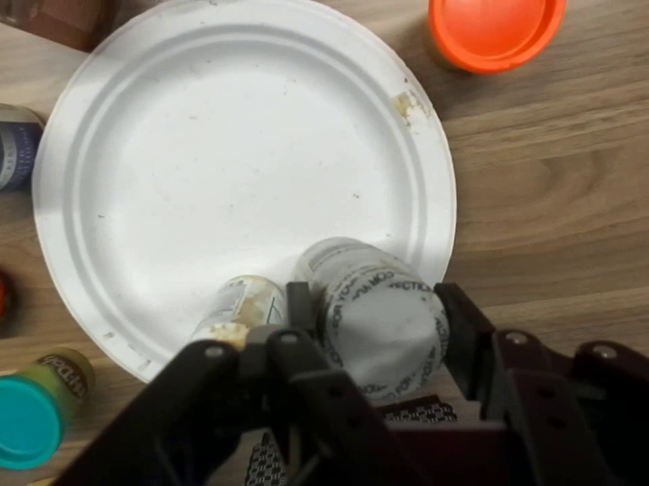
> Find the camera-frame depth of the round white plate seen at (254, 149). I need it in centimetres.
26.4 cm from the camera.
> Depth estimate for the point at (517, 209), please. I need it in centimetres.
About 27.3 cm.
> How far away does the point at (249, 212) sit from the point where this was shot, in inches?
About 10.7 in from the camera.
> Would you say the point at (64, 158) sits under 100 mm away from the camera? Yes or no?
No
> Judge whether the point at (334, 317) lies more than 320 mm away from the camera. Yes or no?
No
